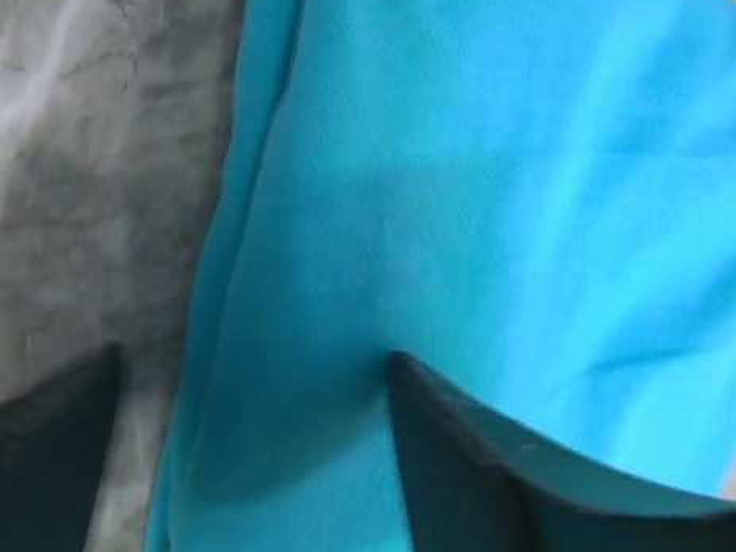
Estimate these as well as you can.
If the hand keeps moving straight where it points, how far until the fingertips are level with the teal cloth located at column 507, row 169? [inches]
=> 1.5 inches.
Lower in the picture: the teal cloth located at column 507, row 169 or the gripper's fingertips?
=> The gripper's fingertips.
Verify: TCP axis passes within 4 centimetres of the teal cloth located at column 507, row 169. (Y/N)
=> N.
